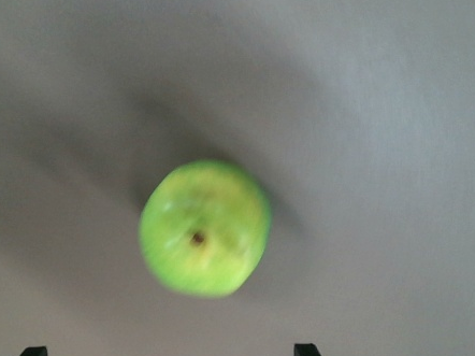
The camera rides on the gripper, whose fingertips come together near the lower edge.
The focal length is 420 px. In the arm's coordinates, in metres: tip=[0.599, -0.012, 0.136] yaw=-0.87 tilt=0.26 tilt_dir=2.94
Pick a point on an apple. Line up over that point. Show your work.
Apple: at (204, 221)
Where the gripper would land: (203, 275)
Gap right in the image ≈ 0.000 m
Gap up in the image ≈ 0.031 m
Image right, in the arm's axes = (cos(yaw), sin(yaw)) = (cos(-0.87), sin(-0.87)) = (0.645, -0.764)
Image up, in the arm's axes = (-sin(yaw), cos(yaw)) = (0.764, 0.645)
Move = gap right × image right + gap up × image up = 0.000 × (0.645, -0.764) + 0.031 × (0.764, 0.645) = (0.024, 0.020) m
Goal = tip + move = (0.599, -0.012) + (0.024, 0.020) = (0.623, 0.008) m
Distance to move = √(0.024² + 0.020²) = 0.031 m
Already lined up (within 0.02 m)? 0.031 ≥ 0.02, so no
